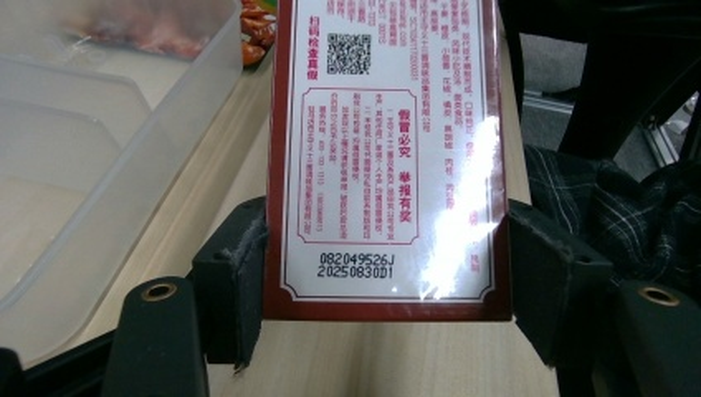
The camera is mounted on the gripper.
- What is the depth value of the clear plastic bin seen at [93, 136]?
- The clear plastic bin seen at [93, 136] sits about 0.145 m away.
